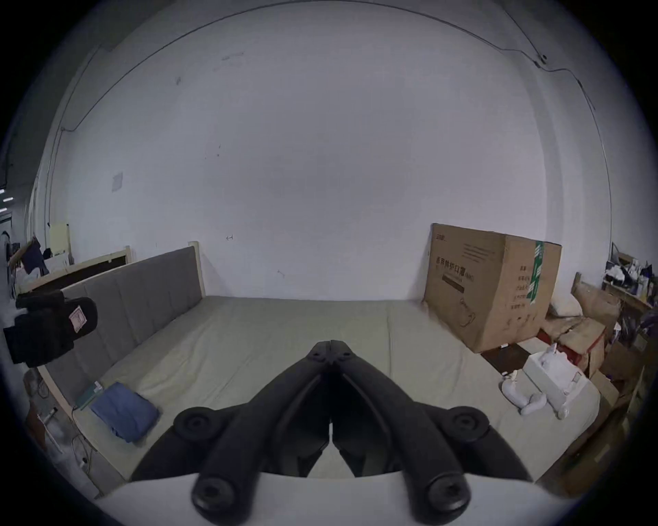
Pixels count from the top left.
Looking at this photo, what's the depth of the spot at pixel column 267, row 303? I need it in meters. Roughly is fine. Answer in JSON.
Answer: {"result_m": 1.10}
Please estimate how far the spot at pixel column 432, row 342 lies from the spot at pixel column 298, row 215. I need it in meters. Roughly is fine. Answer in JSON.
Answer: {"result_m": 0.94}
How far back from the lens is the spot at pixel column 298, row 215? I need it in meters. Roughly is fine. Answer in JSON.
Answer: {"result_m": 1.08}
